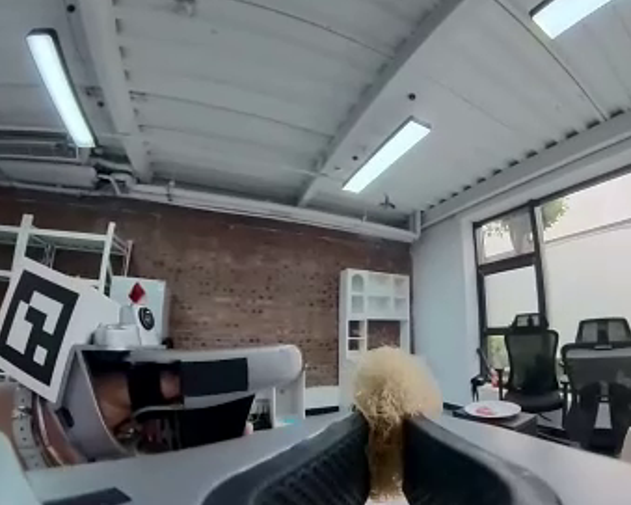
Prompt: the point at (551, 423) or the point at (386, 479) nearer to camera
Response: point at (386, 479)

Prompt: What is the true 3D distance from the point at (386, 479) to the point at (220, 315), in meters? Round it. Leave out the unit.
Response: 3.4

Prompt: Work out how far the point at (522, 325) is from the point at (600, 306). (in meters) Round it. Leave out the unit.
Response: 0.8

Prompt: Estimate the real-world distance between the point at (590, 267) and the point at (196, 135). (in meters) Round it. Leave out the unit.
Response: 4.0

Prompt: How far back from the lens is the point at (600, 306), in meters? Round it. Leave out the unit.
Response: 1.7

